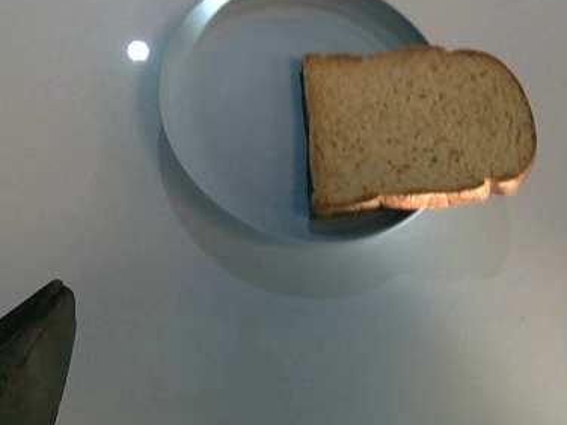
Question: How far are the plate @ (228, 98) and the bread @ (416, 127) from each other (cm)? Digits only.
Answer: 12

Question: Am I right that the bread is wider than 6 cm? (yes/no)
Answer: Yes.

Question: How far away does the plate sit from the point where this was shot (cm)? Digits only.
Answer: 40

